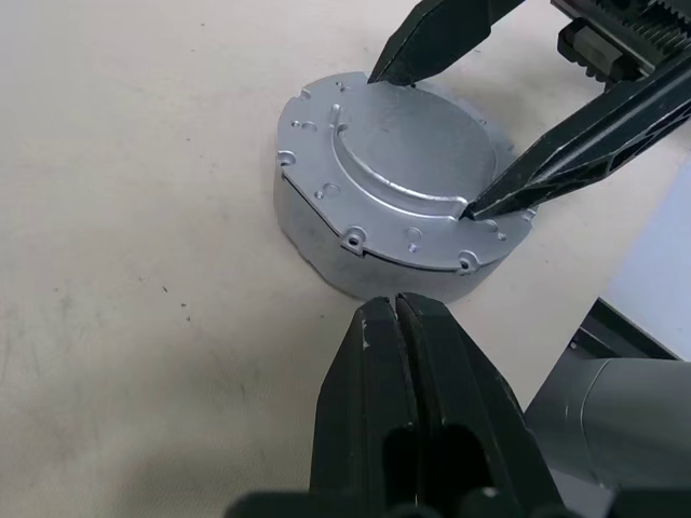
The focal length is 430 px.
Does the point at (68,229) fall at a range of less than 2 inches from the camera? no
Tell me the distance from the viewpoint to the point at (330,89). [inches] A rough figure will do. Tell me briefly. The depth is 5 inches.
So how far away from us is the point at (136,145) in this picture, in inches? A rough figure will do. Tell me briefly. Its depth is about 6 inches.
depth from camera for the point at (567,398)
[inches] A rough figure will do. Tell me briefly. I'd say 13 inches.
What distance separates the point at (416,131) from the camera, in inches? A rough figure will do. Tell me briefly. 5 inches.
Distance from the point at (416,131) to the point at (68,229), in inches? A rough figure will do. Tell me briefly. Straight line: 4 inches.
